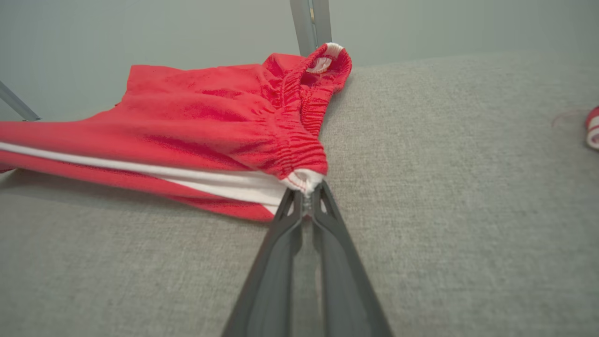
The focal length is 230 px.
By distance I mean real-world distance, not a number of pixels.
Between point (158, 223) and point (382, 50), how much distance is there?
535 millimetres

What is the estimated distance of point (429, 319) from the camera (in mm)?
79

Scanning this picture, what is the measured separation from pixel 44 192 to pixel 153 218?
0.421 feet

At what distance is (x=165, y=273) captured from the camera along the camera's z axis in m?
0.11

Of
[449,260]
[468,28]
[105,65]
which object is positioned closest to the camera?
[449,260]

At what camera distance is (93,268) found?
0.386 feet

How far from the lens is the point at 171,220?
13.0 cm

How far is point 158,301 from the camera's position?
0.10m

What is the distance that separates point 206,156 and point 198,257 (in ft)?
0.17

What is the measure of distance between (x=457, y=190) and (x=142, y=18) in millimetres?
666

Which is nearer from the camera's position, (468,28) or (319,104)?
(319,104)

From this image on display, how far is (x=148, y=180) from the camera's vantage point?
124 mm

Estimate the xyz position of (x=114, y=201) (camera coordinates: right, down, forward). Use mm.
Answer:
(-124, 22, 150)

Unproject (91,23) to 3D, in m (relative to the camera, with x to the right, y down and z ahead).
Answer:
(-0.490, -0.343, 0.505)

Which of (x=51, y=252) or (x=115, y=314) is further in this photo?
(x=51, y=252)

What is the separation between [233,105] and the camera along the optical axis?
13.7cm

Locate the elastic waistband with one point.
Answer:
[307, 181]

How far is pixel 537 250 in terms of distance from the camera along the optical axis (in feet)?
0.29
